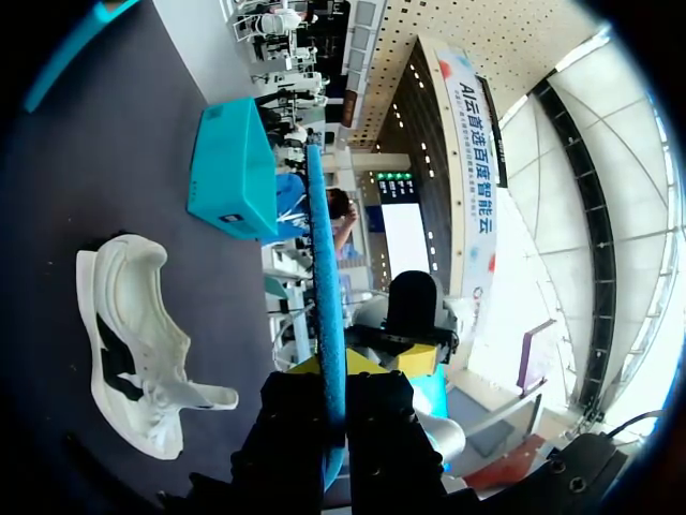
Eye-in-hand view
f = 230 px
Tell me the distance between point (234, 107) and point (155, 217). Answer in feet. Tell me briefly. Straight line: 1.1 ft.
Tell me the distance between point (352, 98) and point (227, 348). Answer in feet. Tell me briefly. Straight line: 25.6 ft.
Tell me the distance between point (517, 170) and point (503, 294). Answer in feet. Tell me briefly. Straight line: 10.6 ft.
